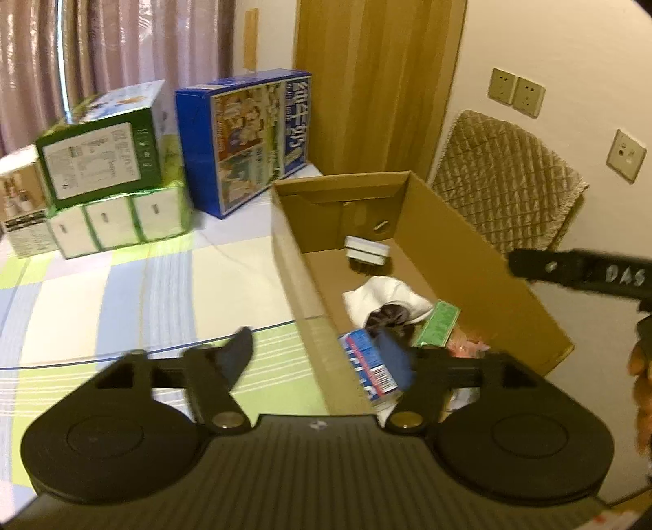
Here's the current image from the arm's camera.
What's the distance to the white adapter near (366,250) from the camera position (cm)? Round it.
approx. 41 centimeters

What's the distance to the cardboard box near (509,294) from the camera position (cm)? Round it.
approx. 29 centimeters

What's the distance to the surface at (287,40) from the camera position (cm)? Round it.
approx. 57 centimeters

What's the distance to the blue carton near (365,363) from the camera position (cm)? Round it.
approx. 27 centimeters

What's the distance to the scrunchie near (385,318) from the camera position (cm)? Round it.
approx. 31 centimeters

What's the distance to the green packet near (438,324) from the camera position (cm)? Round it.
approx. 31 centimeters

